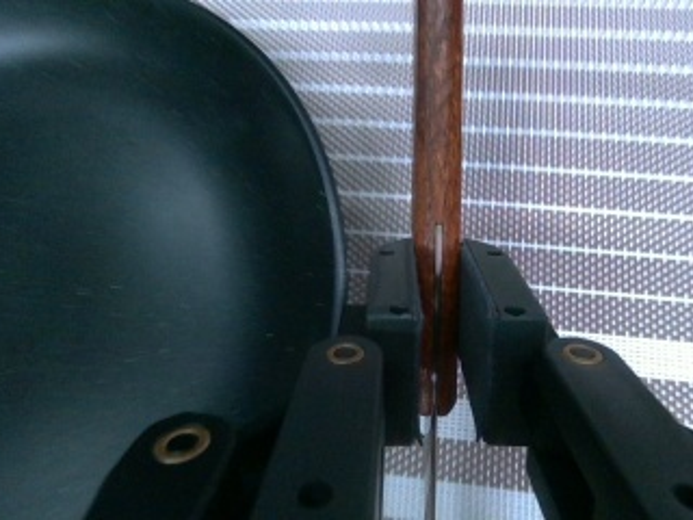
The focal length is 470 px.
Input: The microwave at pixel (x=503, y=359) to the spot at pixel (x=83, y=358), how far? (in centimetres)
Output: There isn't a microwave in this view.
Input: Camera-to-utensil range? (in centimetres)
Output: 9.2 centimeters
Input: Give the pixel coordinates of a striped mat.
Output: (x=624, y=163)
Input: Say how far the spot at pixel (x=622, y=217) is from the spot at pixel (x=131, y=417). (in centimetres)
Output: 15.2 centimeters
